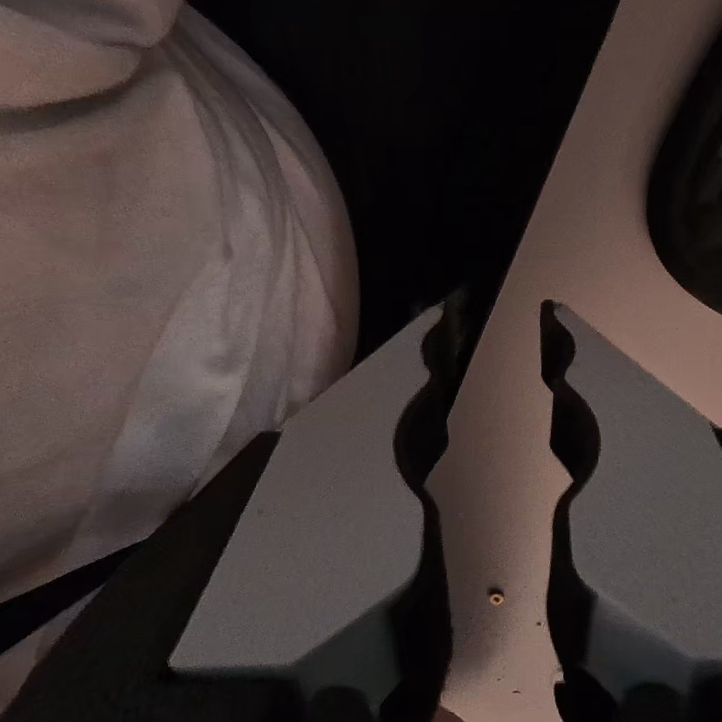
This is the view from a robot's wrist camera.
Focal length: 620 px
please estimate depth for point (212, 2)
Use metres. 0.369 metres
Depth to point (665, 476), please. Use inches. 3.1 inches
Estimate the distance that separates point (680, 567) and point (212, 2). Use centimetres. 39.2 centimetres
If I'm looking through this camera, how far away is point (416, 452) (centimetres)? 10.1 centimetres
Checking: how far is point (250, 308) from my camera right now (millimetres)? 245 millimetres
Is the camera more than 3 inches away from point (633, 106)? yes
